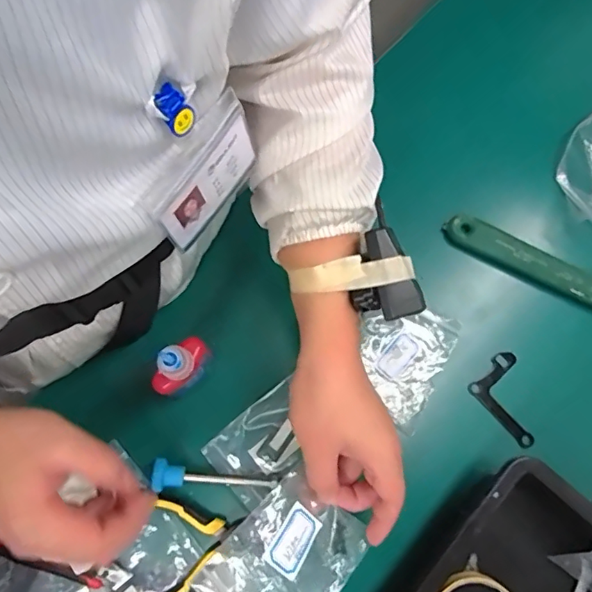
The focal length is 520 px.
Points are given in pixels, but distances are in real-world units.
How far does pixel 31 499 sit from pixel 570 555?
1.457 ft

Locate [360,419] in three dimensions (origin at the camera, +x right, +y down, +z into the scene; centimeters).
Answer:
(4.9, 9.4, 39.4)

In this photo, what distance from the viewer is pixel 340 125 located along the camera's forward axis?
0.385m

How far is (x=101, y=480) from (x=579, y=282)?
0.490m

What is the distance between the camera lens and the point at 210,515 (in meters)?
0.486

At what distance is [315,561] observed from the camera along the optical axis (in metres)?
0.418

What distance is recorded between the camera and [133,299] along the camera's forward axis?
1.387 feet

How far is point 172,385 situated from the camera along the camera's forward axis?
443 mm

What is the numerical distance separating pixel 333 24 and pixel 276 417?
344 millimetres

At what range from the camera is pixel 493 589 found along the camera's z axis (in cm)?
46.5

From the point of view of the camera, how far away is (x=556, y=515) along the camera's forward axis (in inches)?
18.87

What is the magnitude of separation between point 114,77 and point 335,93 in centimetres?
17.9

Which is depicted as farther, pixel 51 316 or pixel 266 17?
pixel 51 316

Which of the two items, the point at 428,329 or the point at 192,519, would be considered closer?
the point at 192,519

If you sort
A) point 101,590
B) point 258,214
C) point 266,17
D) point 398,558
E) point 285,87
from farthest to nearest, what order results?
1. point 398,558
2. point 101,590
3. point 258,214
4. point 285,87
5. point 266,17

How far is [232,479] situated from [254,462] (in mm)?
26

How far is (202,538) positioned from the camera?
489 millimetres

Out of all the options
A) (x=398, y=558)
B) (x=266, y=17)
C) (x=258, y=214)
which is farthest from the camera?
(x=398, y=558)

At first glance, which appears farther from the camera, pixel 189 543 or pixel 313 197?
pixel 189 543

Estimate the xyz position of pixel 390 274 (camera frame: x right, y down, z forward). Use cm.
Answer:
(7.1, -1.6, 38.7)

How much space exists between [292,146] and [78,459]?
273 millimetres

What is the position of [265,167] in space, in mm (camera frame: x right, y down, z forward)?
(-25, -103, 411)

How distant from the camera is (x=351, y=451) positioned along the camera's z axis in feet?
1.310
